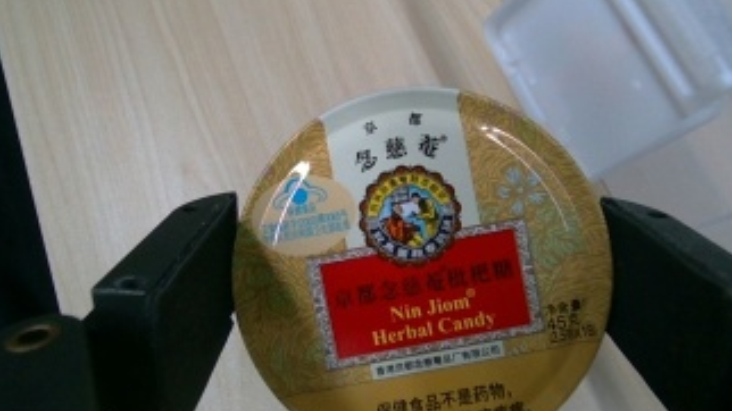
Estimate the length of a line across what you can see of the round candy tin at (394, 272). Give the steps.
Real size ≈ 6.0 cm
Opposite edges: (235, 272), (610, 272)
Apparent size = 610 - 235 = 375 px
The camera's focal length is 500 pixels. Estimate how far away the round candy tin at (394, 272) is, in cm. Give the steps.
Distance = focal length × real size / apparent size = 500 × 6.0 / 375 = 8.0 cm
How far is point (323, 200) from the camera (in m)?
0.079
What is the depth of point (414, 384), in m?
0.077
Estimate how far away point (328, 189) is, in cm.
7.9
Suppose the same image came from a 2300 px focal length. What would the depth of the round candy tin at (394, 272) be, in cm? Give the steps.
Distance = focal length × real size / apparent size = 2300 × 6.0 / 375 = 36.8 cm
